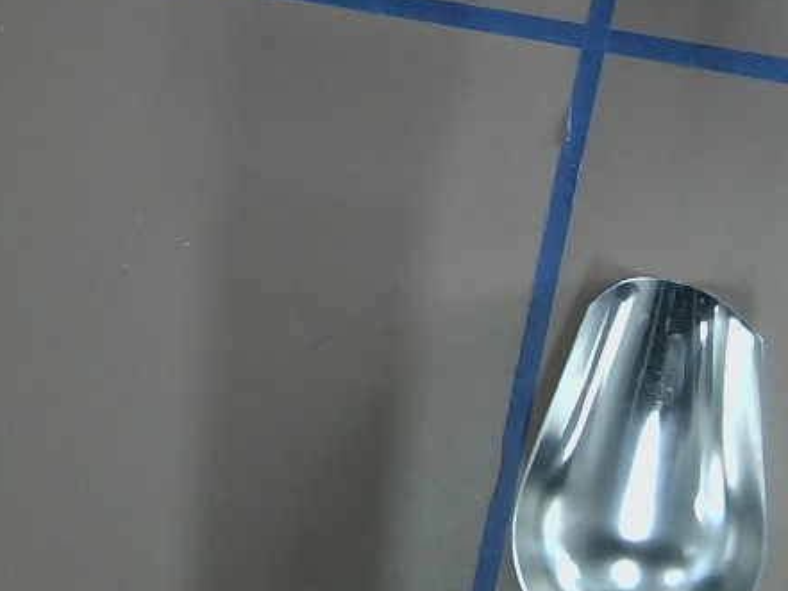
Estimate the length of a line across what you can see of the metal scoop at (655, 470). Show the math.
Actual span ≈ 9.6 cm
Edge pixels: (526, 470), (763, 470)
Apparent span = 763 − 526 = 237 px
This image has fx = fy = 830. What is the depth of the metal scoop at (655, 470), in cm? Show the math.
Distance = focal length × actual span / apparent span = 830 × 9.6 / 237 = 33.6 cm
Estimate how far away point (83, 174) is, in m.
0.37
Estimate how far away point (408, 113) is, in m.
0.35
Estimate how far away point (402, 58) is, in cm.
35.1
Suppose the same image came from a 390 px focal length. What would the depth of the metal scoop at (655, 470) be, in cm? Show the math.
Distance = focal length × actual span / apparent span = 390 × 9.6 / 237 = 15.8 cm
